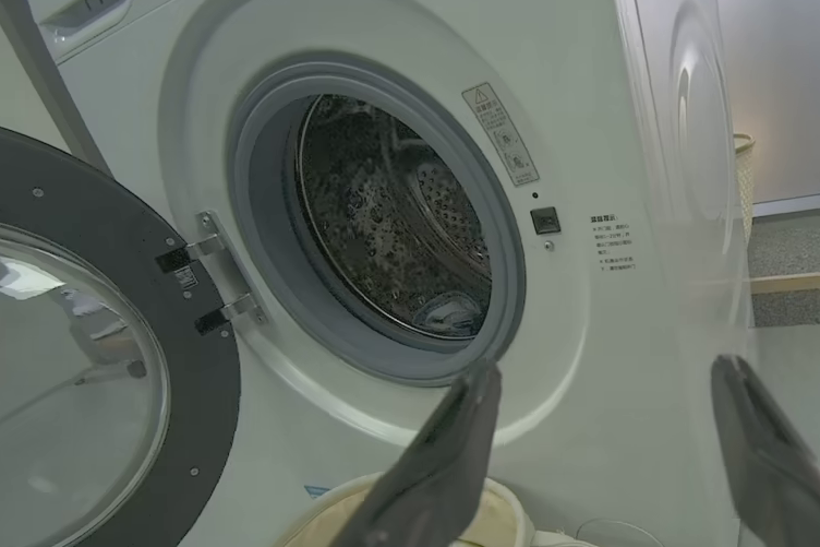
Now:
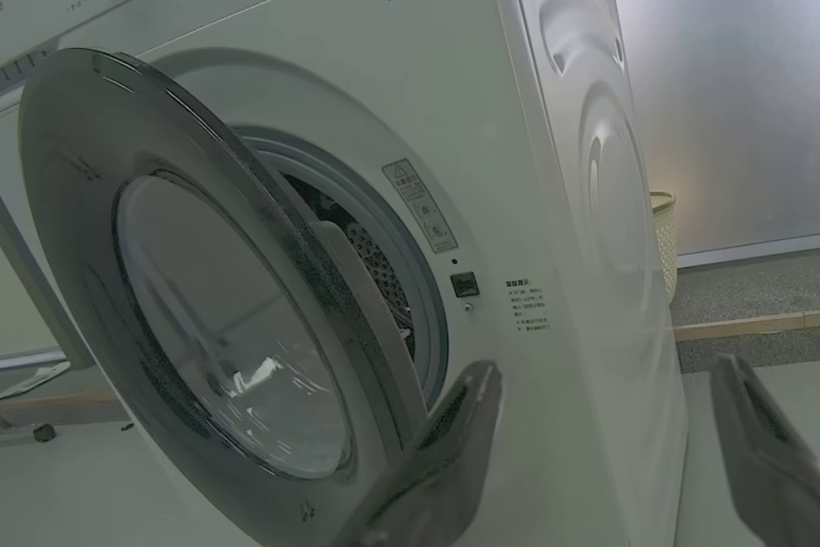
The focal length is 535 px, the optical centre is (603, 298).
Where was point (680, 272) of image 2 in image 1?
[756, 221]
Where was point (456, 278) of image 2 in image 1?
[536, 214]
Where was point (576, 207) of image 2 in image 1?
[665, 138]
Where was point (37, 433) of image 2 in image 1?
[131, 370]
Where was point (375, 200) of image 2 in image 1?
[454, 129]
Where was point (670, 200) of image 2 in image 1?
[750, 142]
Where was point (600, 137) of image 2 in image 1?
[688, 65]
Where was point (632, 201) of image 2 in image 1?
[717, 138]
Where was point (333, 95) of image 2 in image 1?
[411, 13]
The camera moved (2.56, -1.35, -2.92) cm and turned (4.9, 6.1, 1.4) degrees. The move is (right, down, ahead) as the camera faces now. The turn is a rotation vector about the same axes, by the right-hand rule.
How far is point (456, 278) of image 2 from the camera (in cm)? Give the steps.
Match in image 1: (536, 214)
Lens distortion: small
With the camera's turn undone = (536, 214) rotated by (-4.9, -6.1, -1.4) degrees = (477, 262)
Disparity in x = 477 − 456 = 21 px
Pixels from centre = 477 − 603 = -126 px
Depth = (focal length × move right − pixels from centre × move ahead) ÷ disparity = (535 × 2.56 − (-126) × (-2.92)) ÷ 21 = (1369.6 − 367.92) ÷ 21 = 1001.68 ÷ 21 = 47.7 cm
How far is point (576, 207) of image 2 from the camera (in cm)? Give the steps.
Match in image 1: (665, 138)
Lens distortion: small
With the camera's turn undone = (665, 138) rotated by (-4.9, -6.1, -1.4) degrees = (604, 187)
Disparity in x = 604 − 576 = 28 px
Pixels from centre = 604 − 603 = 1 px
Depth = (focal length × move right − pixels from centre × move ahead) ÷ disparity = (535 × 2.56 − 1 × (-2.92)) ÷ 28 = (1369.6 − (-2.92)) ÷ 28 = 1372.52 ÷ 28 = 49.0 cm
